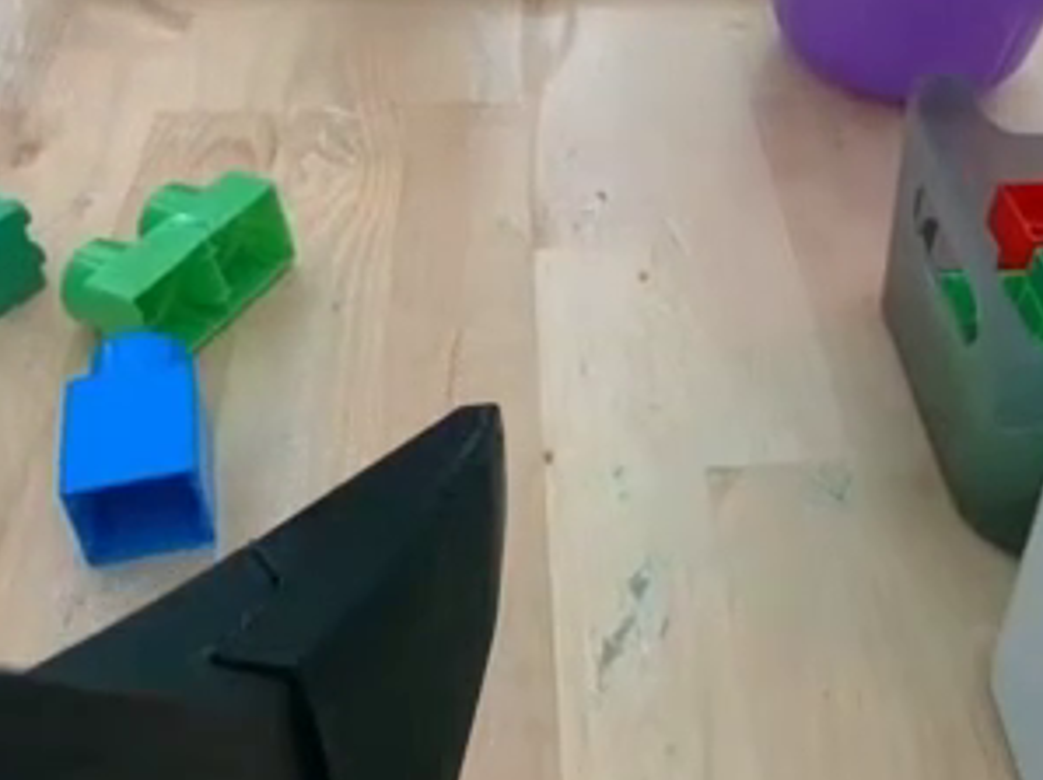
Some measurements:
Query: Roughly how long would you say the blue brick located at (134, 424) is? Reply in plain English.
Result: It comes to about 5.9 centimeters.
